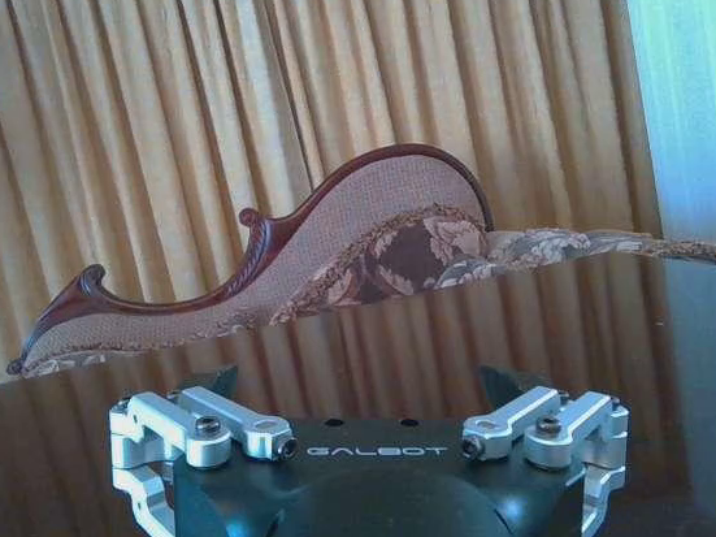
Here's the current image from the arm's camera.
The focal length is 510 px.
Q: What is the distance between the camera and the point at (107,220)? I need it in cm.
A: 215.1 cm
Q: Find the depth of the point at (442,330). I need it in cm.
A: 43.9 cm
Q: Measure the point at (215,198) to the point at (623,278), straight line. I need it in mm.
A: 1942 mm
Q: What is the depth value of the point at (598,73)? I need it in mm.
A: 2329 mm
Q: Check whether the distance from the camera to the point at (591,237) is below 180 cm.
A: yes
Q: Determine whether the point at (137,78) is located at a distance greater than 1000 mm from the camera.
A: yes
